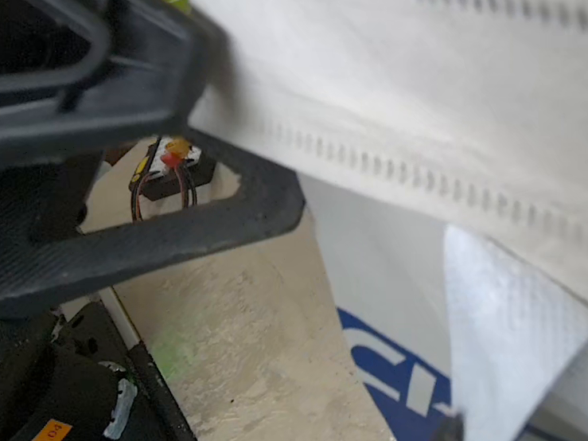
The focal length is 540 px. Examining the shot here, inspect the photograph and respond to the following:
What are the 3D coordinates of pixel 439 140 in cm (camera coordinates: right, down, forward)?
(2.0, -1.0, 7.1)

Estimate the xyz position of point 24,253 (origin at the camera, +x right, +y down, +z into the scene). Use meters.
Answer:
(-0.055, 0.005, 0.141)

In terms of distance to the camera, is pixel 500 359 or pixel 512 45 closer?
pixel 512 45

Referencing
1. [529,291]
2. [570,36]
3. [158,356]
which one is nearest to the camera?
[570,36]

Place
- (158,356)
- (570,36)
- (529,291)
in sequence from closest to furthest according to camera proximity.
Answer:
(570,36)
(529,291)
(158,356)

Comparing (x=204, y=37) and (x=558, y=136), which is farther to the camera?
(x=204, y=37)

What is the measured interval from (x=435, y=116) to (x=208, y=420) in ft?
1.18

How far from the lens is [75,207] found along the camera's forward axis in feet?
0.49

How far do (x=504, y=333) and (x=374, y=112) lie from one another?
35 mm

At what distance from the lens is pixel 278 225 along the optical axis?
12.1 cm

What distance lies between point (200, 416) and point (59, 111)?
34.7 cm

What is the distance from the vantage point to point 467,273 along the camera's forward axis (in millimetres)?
77

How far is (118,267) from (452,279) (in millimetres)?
78

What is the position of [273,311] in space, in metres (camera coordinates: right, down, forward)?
(-0.010, 0.058, 0.412)

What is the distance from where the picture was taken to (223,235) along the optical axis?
124mm

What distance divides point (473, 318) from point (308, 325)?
0.32 m

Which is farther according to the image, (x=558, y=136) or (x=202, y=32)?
(x=202, y=32)

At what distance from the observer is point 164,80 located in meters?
0.08

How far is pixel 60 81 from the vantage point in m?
0.08

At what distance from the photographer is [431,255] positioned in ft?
0.29

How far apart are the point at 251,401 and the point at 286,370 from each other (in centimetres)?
2.7

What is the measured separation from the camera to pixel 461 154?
0.228 ft

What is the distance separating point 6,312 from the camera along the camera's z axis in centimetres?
14.4
